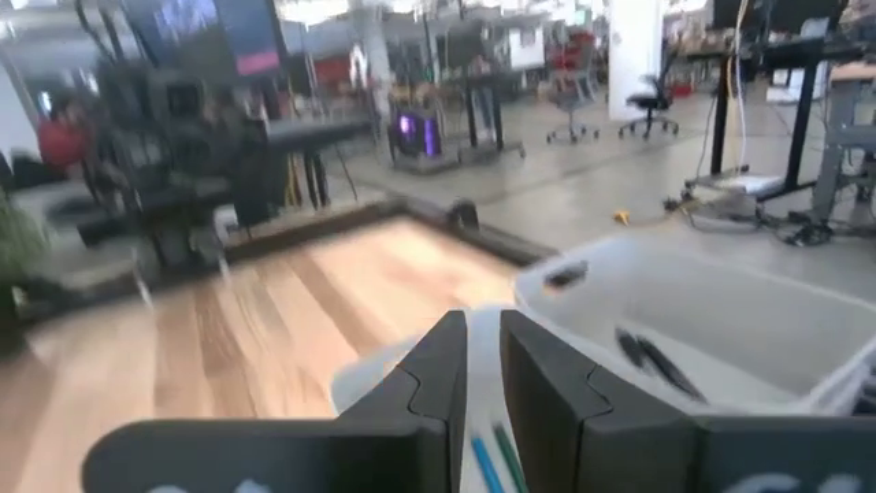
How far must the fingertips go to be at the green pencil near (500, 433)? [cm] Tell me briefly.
I'd put it at 23.0 centimetres.
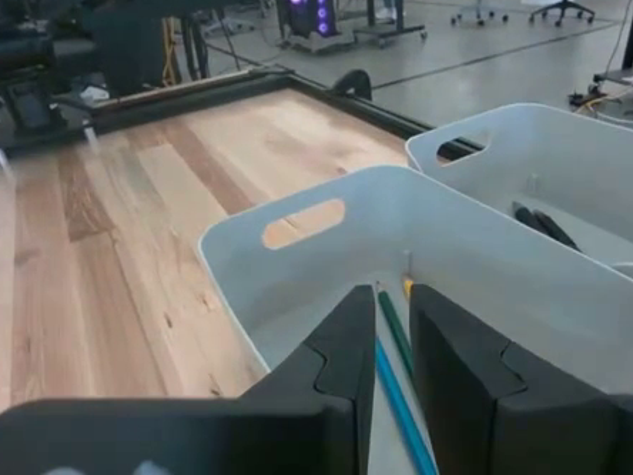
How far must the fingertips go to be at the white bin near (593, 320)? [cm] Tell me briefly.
I'd put it at 15.2 centimetres.
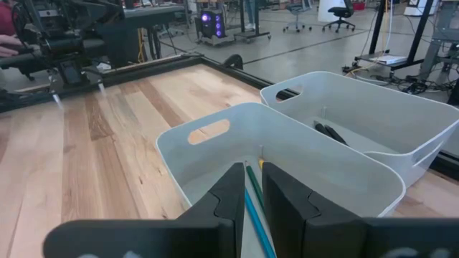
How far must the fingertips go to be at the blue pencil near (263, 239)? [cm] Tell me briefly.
I'd put it at 14.2 centimetres.
